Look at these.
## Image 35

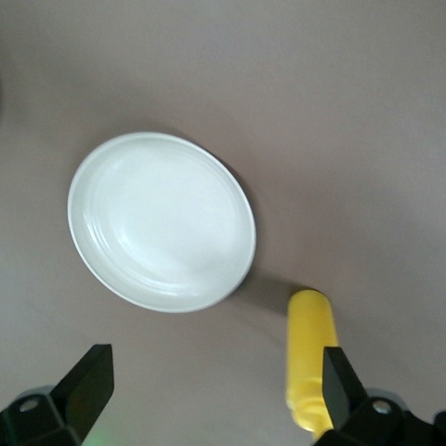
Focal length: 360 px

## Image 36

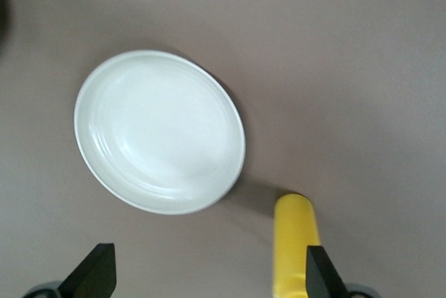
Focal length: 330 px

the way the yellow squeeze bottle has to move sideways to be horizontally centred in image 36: left.
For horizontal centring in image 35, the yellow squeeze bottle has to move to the left.
